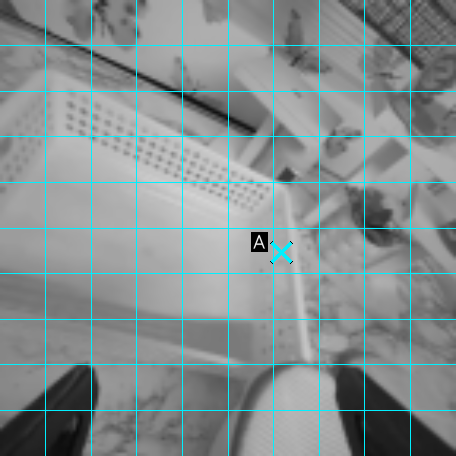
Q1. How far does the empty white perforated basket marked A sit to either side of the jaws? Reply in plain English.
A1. Should be 8.9cm right.

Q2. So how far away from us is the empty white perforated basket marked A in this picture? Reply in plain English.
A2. I'd say 34.2cm.

